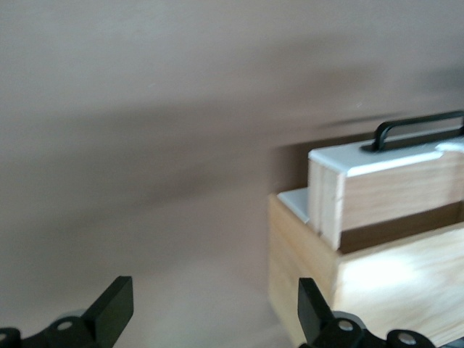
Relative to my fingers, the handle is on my right.
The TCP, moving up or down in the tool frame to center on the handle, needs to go 10.5 cm up.
